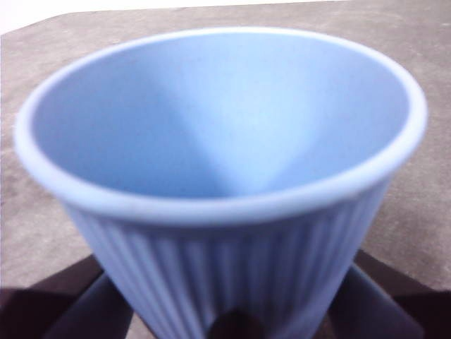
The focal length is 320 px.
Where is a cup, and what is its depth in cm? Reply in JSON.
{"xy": [218, 141], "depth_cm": 11.4}
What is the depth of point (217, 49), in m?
0.101
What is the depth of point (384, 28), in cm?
42.9
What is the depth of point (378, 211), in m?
0.189
